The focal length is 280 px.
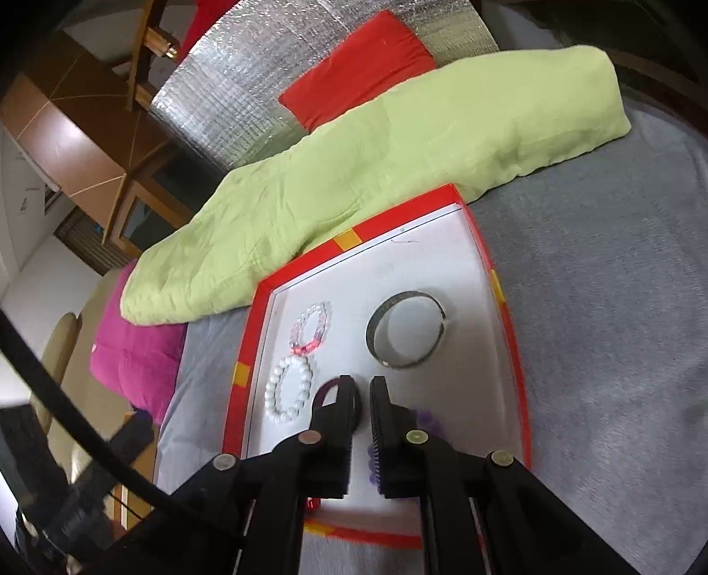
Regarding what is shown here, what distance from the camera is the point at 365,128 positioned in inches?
11.79

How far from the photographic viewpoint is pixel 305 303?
0.31 meters

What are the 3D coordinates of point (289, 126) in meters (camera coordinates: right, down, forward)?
(-0.203, -0.517, 0.758)

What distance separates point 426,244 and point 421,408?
5.65 inches

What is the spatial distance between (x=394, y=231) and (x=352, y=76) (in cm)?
55.9

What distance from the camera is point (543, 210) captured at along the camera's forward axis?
0.627 ft

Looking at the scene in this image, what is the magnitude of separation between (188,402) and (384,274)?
0.39 metres

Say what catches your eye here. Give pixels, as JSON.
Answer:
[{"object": "purple bracelet", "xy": [421, 417]}]

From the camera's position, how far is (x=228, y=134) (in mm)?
766

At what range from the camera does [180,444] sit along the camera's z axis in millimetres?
334

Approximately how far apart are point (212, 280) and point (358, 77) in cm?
59.3

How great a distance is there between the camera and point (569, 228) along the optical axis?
0.17 meters

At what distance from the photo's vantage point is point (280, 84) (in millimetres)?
641

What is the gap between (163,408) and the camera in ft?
1.41

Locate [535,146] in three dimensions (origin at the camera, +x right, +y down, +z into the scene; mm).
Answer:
(164, -134, 190)

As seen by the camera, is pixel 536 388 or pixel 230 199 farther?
pixel 230 199

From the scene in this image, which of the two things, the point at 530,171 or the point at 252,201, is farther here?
the point at 252,201

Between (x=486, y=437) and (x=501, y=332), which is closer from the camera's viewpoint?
(x=486, y=437)
